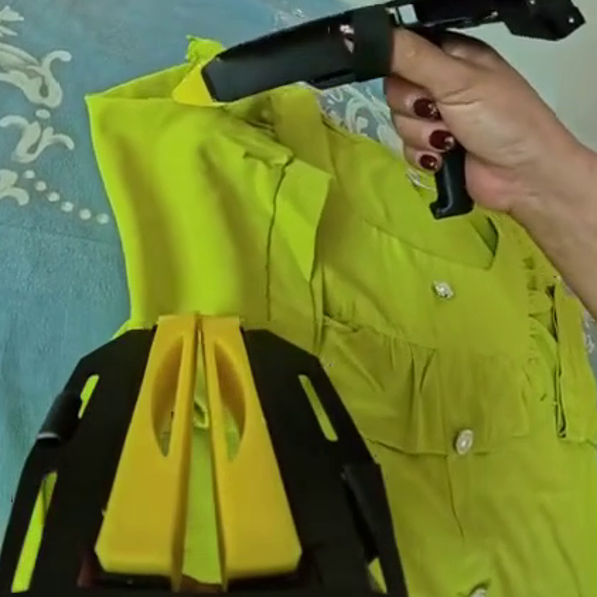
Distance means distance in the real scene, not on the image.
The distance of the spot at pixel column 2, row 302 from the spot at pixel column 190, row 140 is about sixteen centimetres.
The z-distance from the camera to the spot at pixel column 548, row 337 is forty-four centimetres.
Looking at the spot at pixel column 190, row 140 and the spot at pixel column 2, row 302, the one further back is the spot at pixel column 190, row 140.
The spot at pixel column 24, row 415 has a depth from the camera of sixteen centimetres.
